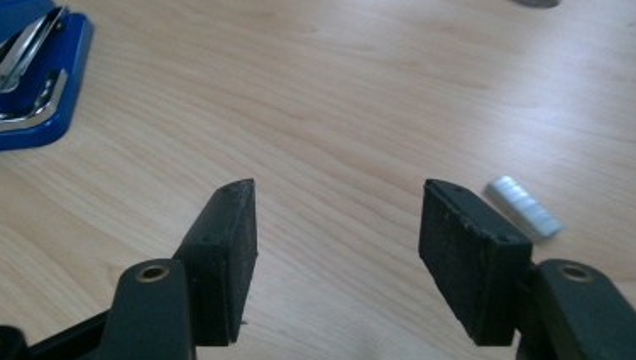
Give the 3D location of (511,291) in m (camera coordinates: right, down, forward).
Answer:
(0.038, 0.022, 0.073)

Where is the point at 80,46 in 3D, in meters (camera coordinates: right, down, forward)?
(-0.162, -0.091, 0.248)

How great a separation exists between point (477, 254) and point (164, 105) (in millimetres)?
208

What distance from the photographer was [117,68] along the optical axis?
25.1 cm

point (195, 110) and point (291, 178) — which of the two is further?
point (195, 110)

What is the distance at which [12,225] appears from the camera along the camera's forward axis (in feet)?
0.556

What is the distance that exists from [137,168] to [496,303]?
18.2 cm

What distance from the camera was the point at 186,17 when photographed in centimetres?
29.7

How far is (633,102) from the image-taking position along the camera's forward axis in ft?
0.796

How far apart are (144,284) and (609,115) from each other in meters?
0.280

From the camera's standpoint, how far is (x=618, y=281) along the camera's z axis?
162 millimetres

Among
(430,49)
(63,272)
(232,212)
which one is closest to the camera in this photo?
(232,212)

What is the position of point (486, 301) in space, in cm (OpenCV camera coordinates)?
(3.4, 2.4, 7.4)

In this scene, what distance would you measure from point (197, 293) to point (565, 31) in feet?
1.146

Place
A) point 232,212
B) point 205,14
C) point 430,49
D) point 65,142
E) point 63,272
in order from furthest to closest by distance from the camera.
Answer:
1. point 205,14
2. point 430,49
3. point 65,142
4. point 63,272
5. point 232,212

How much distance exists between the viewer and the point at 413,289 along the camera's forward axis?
6.12 inches

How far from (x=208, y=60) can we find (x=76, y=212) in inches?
5.42

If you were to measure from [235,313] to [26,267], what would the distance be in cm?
13.8

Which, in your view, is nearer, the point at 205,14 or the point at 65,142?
the point at 65,142

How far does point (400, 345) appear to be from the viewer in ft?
0.461

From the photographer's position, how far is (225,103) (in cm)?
23.1

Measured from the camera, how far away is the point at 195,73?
249 mm

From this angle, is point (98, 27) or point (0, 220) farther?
point (98, 27)
